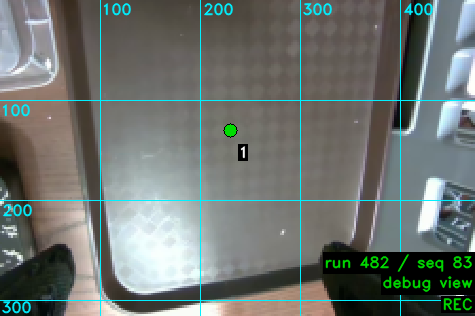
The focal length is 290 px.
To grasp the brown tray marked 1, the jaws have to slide right.
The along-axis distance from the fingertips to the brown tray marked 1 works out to 18 centimetres.
